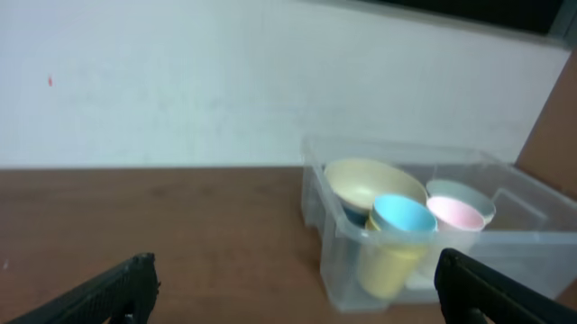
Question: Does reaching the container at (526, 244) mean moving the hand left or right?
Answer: Right.

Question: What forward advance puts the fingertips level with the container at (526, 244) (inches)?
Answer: 7.3 inches.

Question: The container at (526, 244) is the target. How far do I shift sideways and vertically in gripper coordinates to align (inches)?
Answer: 10.6 inches to the right, then 6.2 inches down.

